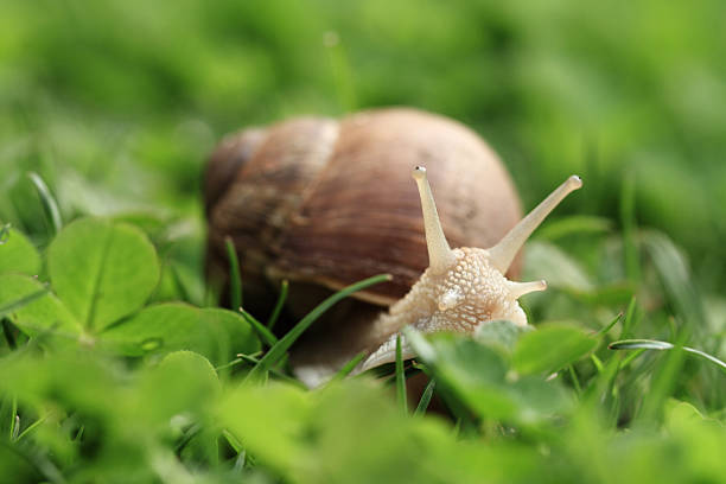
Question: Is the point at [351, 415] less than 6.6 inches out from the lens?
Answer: yes

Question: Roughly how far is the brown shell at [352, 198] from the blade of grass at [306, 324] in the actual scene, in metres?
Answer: approx. 0.033 metres

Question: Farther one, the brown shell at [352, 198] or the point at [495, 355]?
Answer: the brown shell at [352, 198]

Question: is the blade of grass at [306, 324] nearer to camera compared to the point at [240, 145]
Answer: yes

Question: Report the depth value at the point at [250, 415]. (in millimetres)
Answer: approx. 93 millimetres

